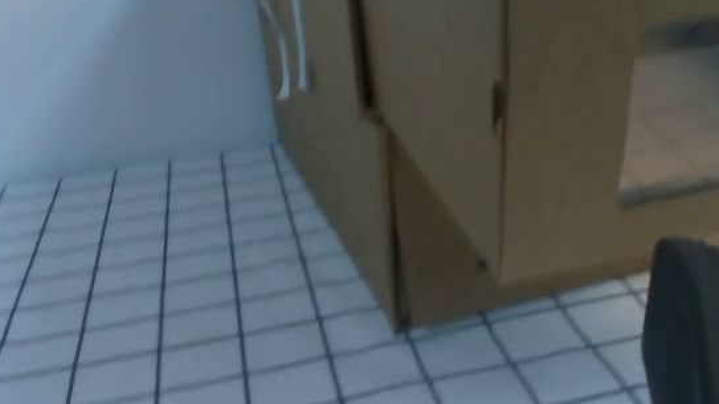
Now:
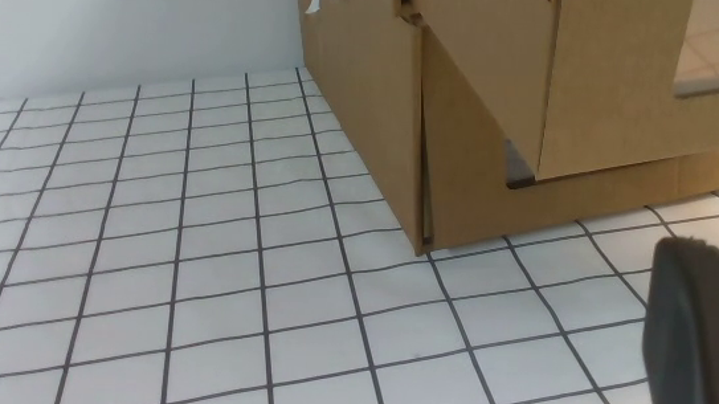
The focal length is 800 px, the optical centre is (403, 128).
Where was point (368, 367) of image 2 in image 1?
out of view
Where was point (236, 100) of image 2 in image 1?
[212, 180]
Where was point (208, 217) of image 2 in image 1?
[189, 304]
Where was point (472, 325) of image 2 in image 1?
out of view
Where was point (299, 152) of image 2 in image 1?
[277, 233]
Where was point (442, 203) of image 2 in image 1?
[416, 286]
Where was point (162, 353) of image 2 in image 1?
out of view
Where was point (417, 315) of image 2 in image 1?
[396, 399]
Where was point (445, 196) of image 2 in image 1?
[418, 279]
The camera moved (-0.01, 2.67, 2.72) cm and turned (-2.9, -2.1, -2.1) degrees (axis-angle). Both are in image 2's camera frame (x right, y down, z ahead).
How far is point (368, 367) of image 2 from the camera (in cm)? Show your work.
In image 1: out of view, so can't triangulate
Depth by eye ≈ 36.9 cm
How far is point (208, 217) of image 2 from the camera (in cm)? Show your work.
In image 1: (189, 304)
Lens distortion: small
With the camera's turn undone = (189, 304) rotated by (2.9, 2.1, 2.1) degrees = (217, 253)
Shift in y = 253 - 217 = 36 px
Pixels from centre = 253 - 128 = 125 px
Depth = (focal length * move down - pixels from centre * move ahead) / shift = (800 * 2.67 - 125 * 2.72) / 36 = (2136 - 340) / 36 = 1796 / 36 = 49.9 cm
